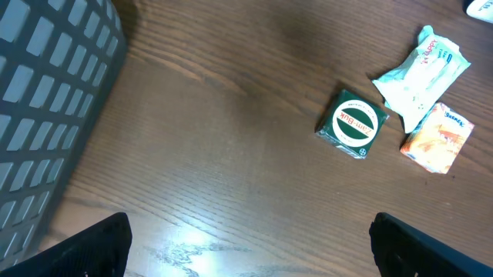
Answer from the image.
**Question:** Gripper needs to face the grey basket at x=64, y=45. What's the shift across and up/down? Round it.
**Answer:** Left: 14 centimetres / up: 5 centimetres

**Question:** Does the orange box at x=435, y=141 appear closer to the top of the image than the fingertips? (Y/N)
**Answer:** Y

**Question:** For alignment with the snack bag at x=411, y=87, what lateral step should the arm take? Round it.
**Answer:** Right: 20 centimetres

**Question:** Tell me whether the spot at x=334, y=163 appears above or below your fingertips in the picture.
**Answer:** Above

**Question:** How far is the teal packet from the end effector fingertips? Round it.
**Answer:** 24 centimetres

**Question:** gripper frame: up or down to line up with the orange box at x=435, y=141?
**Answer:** Down

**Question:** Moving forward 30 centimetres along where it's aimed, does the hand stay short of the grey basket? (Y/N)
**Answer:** N

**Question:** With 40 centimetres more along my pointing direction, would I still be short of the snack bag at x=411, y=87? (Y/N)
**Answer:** N

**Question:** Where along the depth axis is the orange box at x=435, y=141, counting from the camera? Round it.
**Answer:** 30 centimetres

